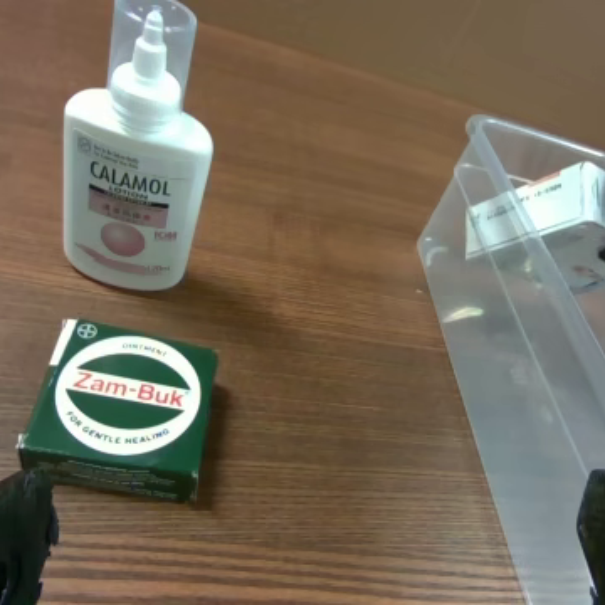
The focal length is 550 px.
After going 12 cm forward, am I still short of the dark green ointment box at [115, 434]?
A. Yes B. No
B
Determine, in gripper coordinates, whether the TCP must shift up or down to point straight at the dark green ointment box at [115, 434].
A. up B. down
B
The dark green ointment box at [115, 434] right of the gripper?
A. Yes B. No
B
